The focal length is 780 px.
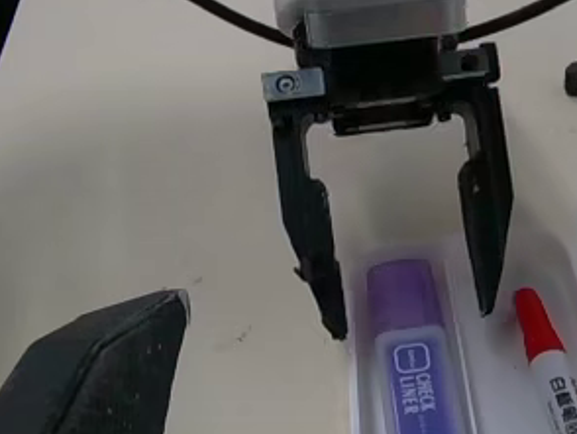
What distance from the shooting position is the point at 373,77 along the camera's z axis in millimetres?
249

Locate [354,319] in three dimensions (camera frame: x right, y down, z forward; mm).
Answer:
(26, 40, 303)

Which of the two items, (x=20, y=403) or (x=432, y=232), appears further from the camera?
(x=432, y=232)

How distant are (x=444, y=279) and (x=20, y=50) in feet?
1.10

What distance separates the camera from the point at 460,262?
305 millimetres

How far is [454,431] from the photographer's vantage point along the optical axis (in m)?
0.24

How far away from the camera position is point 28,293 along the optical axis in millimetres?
347

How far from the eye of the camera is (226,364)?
298 mm

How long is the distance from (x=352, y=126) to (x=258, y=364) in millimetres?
97

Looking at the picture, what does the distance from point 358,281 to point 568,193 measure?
104mm

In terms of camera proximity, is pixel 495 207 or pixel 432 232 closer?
pixel 495 207

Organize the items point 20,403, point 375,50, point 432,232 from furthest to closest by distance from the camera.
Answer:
1. point 432,232
2. point 375,50
3. point 20,403

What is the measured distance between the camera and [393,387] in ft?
0.83

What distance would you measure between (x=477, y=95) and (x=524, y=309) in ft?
0.27

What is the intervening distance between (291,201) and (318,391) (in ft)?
0.24

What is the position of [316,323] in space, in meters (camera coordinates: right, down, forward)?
(0.012, 0.042, 0.305)

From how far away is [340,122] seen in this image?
0.888 ft

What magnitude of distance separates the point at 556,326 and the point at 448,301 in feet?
0.14

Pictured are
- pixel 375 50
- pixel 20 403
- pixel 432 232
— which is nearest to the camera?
pixel 20 403

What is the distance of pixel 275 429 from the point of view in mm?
274

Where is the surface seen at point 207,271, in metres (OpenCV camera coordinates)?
(-0.034, 0.023, 0.336)

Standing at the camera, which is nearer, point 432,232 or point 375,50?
point 375,50

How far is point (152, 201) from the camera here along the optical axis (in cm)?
37.9
